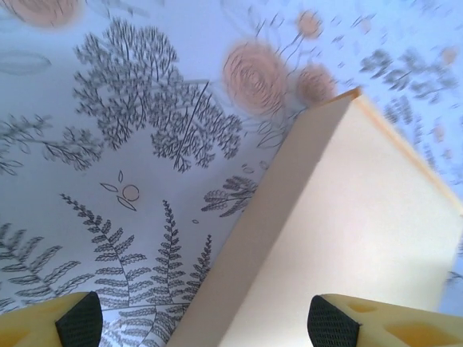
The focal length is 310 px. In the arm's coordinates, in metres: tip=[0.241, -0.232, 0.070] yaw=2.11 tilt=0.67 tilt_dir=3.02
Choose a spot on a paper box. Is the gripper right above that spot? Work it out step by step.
Paper box: pixel (348, 215)
Where the gripper would land: (164, 273)
Error right in the image ~ 0.070 m
Error up in the image ~ 0.026 m
Image right, in the arm's axes = (cos(yaw), sin(yaw)) = (cos(2.11), sin(2.11)) = (-0.513, 0.858)
Image up, in the arm's axes = (-sin(yaw), cos(yaw)) = (-0.858, -0.513)
Move = error right * image right + error up * image up = 0.070 * (-0.513, 0.858) + 0.026 * (-0.858, -0.513) = (-0.058, 0.047) m
Target = tip + move = (0.241, -0.232) + (-0.058, 0.047) = (0.183, -0.185) m
Distance to move = sqrt((-0.058)**2 + 0.047**2) = 0.075 m
Lined up (within 0.02 m)? 0.075 >= 0.02, so no
